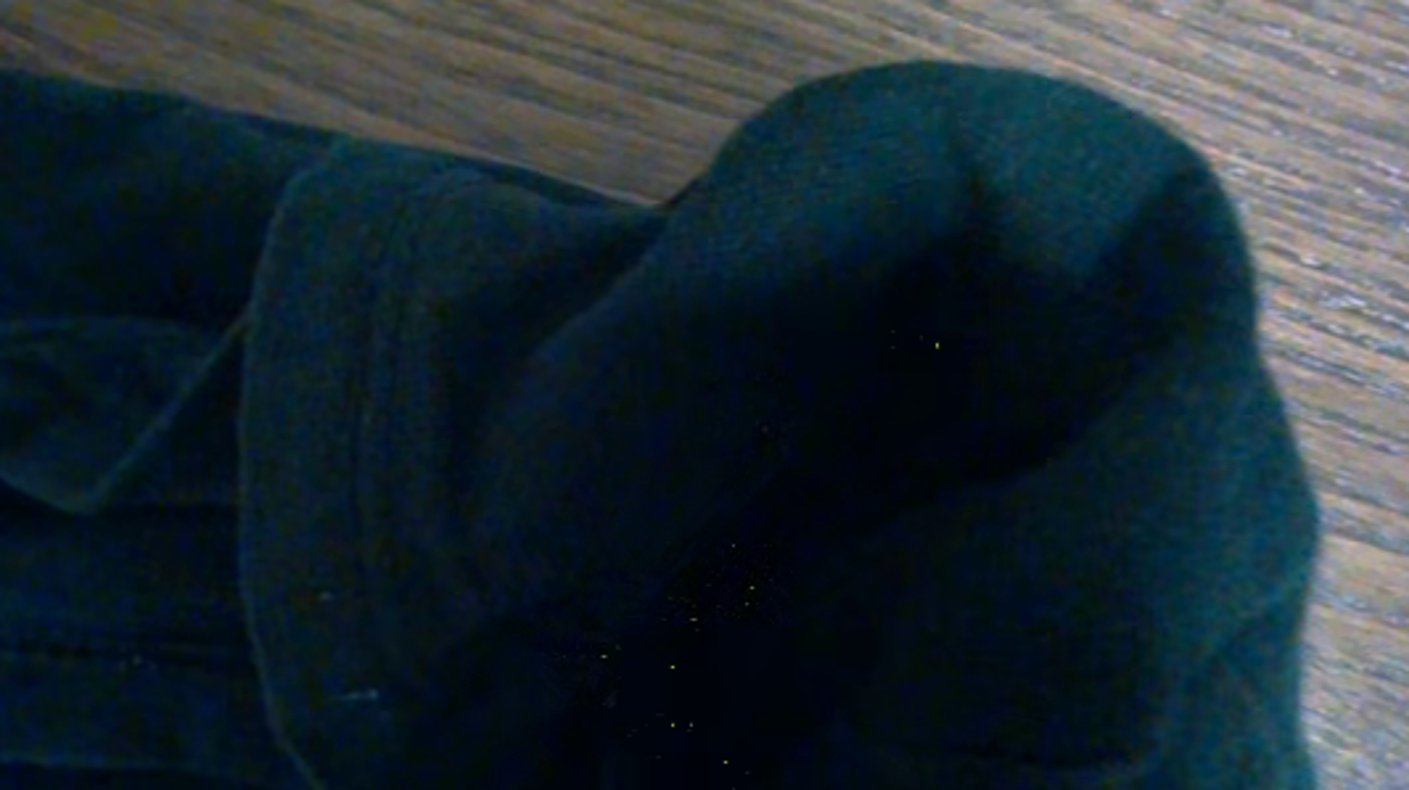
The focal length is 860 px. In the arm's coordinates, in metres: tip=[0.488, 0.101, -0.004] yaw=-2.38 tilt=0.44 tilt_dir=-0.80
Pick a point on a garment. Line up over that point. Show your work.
Garment: pixel (379, 482)
Spot straight below the gripper: (614, 732)
Error right in the image ≈ -0.025 m
Error up in the image ≈ 0.028 m
Image right, in the arm's axes = (cos(yaw), sin(yaw)) = (cos(-2.38), sin(-2.38)) = (-0.724, -0.690)
Image up, in the arm's axes = (-sin(yaw), cos(yaw)) = (0.690, -0.724)
Move = error right × image right + error up × image up = -0.025 × (-0.724, -0.690) + 0.028 × (0.690, -0.724) = (0.037, -0.003) m
Target = tip + move = (0.488, 0.101) + (0.037, -0.003) = (0.525, 0.098) m
Length of the move = √(0.037² + (-0.003)²) = 0.037 m
Lined up before moving (within 0.02 m)? 0.037 ≥ 0.02, so no
